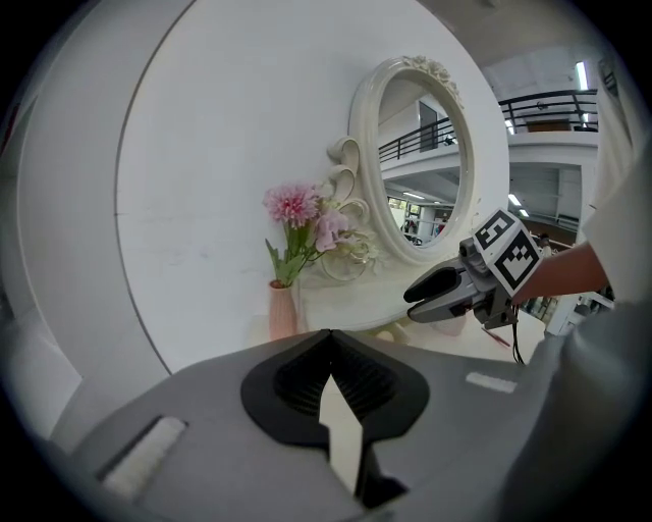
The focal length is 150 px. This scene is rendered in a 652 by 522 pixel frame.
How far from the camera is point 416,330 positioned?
1.135ft

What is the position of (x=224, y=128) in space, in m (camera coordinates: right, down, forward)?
(-0.205, -0.258, 0.218)

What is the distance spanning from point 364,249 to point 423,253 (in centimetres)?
21.3

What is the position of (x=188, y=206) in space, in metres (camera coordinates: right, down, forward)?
(-0.283, -0.106, 0.244)

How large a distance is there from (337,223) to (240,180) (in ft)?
0.749

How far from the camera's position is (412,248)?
38.7cm

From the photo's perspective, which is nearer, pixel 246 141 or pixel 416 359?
pixel 416 359

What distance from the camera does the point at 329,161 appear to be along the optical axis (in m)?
0.306

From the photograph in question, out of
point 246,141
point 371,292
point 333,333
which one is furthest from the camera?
point 371,292

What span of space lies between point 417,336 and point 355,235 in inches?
11.51

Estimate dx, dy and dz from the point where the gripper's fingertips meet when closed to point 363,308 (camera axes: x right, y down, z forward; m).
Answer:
(0.062, 0.045, 0.179)

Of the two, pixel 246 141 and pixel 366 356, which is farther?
pixel 246 141

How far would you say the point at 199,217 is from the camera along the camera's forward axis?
0.258m

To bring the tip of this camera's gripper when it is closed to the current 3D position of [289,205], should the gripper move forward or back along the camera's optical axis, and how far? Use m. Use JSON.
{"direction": "forward", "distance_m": 0.050}

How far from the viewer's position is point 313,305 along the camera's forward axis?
11.19 inches

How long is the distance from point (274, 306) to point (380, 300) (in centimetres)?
22.0

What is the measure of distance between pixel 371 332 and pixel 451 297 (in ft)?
0.478

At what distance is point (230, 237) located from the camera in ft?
0.957

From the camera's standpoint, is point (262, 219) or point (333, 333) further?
point (262, 219)

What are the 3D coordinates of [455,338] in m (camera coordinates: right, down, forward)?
(0.334, 0.211, 0.306)

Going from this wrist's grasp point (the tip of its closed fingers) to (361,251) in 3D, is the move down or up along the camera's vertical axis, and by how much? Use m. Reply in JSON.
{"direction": "up", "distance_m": 0.069}

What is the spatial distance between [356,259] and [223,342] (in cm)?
41.3

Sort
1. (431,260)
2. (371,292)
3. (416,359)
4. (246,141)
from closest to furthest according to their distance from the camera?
(416,359) < (246,141) < (371,292) < (431,260)

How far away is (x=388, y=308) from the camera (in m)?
0.294

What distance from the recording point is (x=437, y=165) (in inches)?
118.72

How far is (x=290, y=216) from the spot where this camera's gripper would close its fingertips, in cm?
12.4

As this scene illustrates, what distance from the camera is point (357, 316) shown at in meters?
0.263
